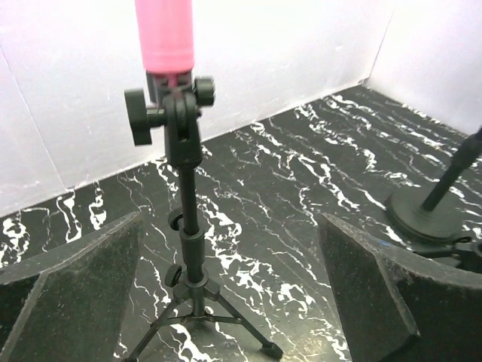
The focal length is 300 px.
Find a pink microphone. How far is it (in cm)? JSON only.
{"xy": [164, 34], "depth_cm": 16.7}
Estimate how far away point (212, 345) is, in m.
0.315
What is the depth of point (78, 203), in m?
0.447
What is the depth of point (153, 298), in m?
0.348
